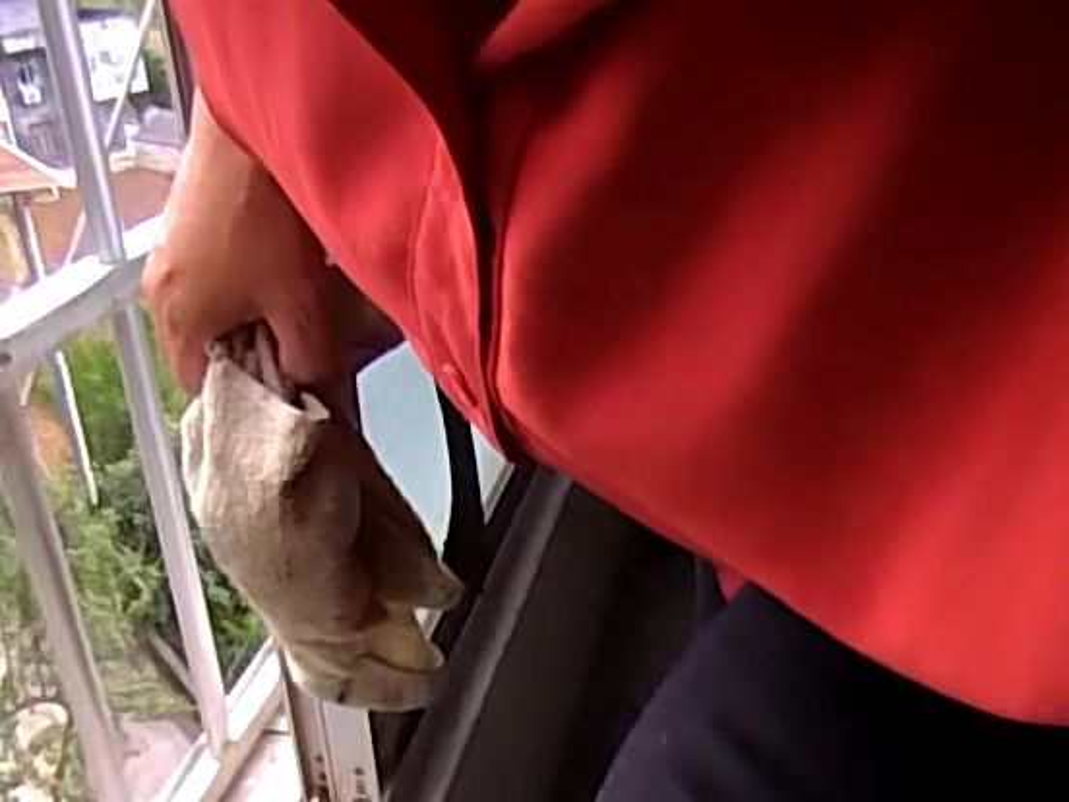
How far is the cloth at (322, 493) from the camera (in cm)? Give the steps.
Endpoints: (208, 353), (437, 693)
Actual span ≈ 19.4 cm
Apparent span = sqrt((437 - 208)^2 + (693 - 353)^2) = 410 px
Focal length ≈ 1120 px
Distance from the camera = focal length * actual span / apparent span = 1120 * 19.4 / 410 = 53.0 cm
